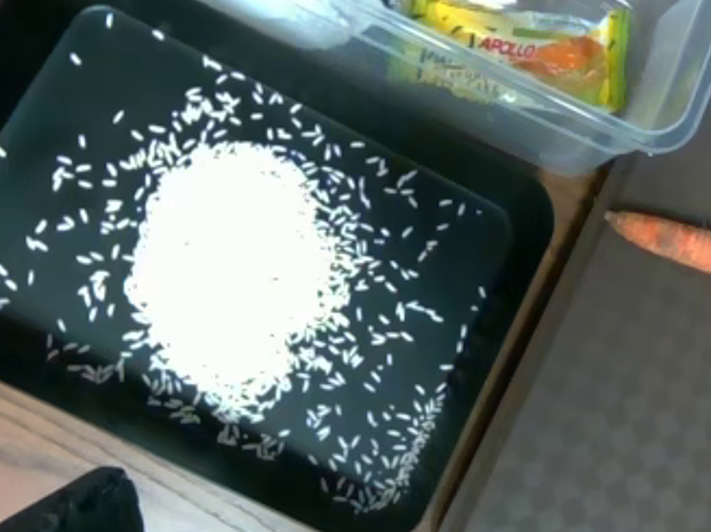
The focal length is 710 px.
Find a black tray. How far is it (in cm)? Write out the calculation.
Pixel: (94, 46)
Edges: (106, 427), (284, 48)
Size in the image = √((284 − 106)² + (427 − 48)²) = 419 px
Physical size ≈ 20.1 cm
Depth = focal length × physical size ÷ size in the image = 710 × 20.1 ÷ 419 = 34.1 cm
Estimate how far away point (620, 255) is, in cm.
38.2
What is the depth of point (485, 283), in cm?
36.6
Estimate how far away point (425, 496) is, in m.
0.335
